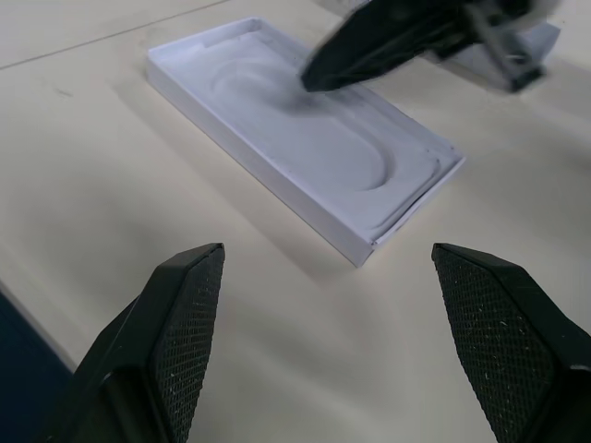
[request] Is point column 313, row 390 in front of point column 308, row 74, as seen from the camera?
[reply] yep
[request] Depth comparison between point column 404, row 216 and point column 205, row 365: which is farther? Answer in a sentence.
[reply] Point column 404, row 216, it's more distant.
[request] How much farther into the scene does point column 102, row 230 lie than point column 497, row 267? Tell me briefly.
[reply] Close to 0.090 meters.
